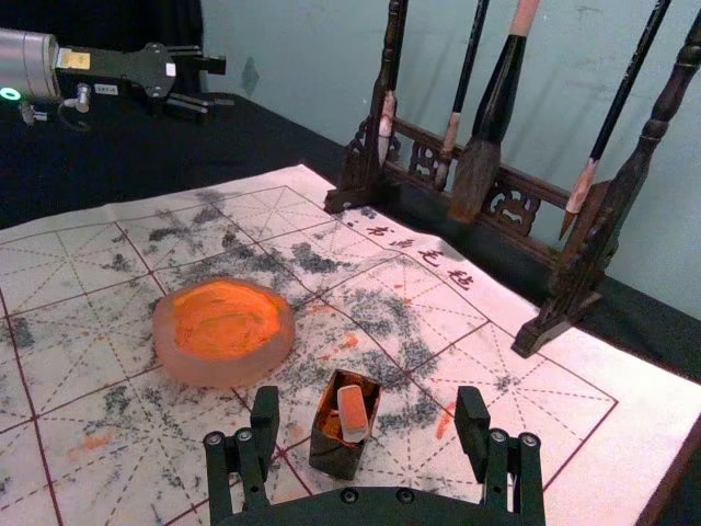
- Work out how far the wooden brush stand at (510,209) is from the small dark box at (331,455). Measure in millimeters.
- 241 millimeters
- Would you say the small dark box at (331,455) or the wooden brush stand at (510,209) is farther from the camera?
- the wooden brush stand
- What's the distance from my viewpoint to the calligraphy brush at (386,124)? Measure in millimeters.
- 423 millimeters
